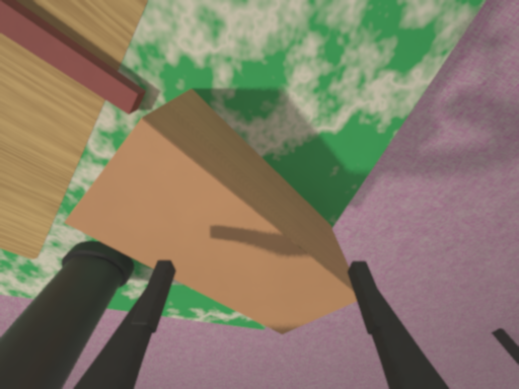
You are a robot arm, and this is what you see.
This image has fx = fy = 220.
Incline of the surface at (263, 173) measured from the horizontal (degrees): 90 degrees
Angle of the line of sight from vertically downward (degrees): 34 degrees
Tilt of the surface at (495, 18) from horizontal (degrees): 0 degrees
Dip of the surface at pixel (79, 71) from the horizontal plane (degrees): 0 degrees
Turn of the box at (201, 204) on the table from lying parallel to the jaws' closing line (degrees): 47 degrees
